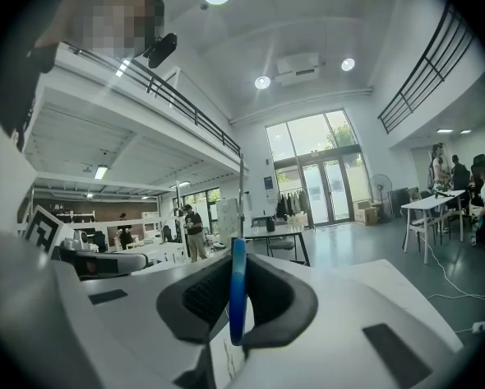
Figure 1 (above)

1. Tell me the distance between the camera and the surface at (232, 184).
5.05 meters
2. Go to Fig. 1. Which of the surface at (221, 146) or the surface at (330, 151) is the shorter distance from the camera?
the surface at (221, 146)
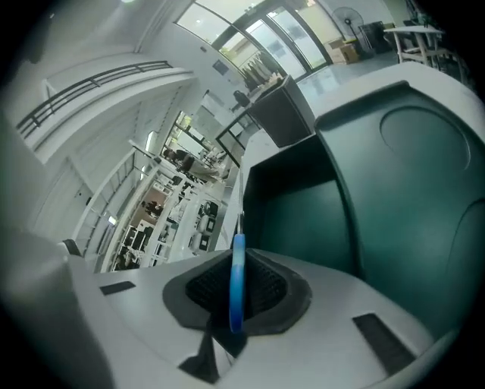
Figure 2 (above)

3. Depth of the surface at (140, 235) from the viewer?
4.12 meters
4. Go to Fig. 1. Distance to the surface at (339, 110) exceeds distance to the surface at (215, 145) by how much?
0.98 meters
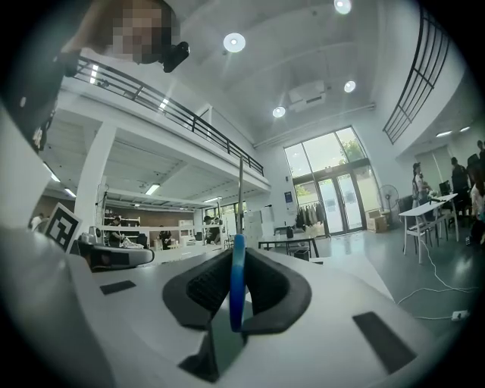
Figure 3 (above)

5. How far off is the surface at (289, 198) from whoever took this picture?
4.59 meters
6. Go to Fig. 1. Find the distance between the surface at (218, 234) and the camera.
5.09 meters
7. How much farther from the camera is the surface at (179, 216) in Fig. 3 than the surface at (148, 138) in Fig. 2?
3.65 meters
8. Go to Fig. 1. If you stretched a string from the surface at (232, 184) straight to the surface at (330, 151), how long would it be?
4.02 meters
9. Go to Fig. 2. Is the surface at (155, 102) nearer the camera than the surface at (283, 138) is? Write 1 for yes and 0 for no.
0
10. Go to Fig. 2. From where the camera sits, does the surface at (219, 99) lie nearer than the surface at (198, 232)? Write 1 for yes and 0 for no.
0
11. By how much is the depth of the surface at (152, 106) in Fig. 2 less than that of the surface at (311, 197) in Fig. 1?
1.92 meters
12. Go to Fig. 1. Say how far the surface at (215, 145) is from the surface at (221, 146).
0.28 meters
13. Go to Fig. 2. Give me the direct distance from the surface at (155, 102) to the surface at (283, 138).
4.03 meters
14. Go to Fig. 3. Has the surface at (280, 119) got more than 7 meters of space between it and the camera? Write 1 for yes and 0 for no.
0
